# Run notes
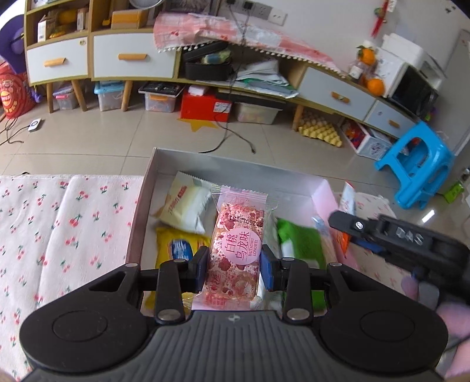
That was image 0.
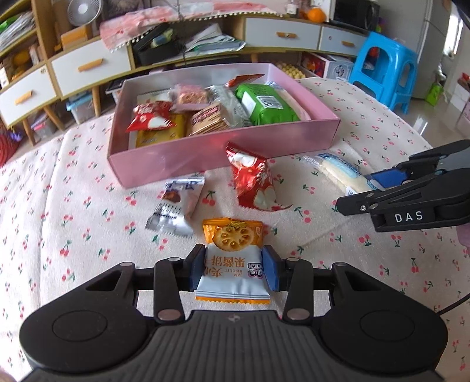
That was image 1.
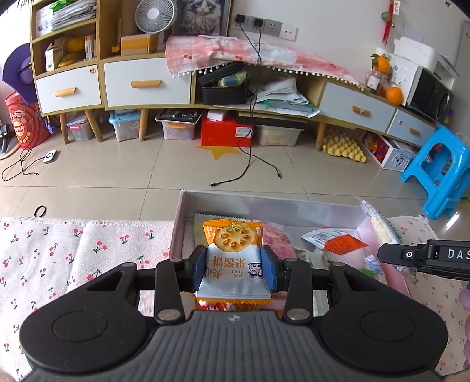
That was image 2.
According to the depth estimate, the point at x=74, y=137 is 87.5 centimetres from the camera.
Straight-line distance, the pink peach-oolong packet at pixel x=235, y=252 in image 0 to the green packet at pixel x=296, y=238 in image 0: 11.0 centimetres.
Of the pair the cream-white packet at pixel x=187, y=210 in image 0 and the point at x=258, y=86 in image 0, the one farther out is the point at x=258, y=86 in image 0.
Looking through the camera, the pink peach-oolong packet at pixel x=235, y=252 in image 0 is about 13.7 centimetres away.
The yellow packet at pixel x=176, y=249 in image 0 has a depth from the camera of 20.1 centimetres.
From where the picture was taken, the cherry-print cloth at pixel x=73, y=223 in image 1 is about 17.8 centimetres away.
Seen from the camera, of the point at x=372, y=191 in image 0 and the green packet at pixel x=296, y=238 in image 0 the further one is the point at x=372, y=191 in image 0.
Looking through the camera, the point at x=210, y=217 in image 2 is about 24.2 centimetres away.
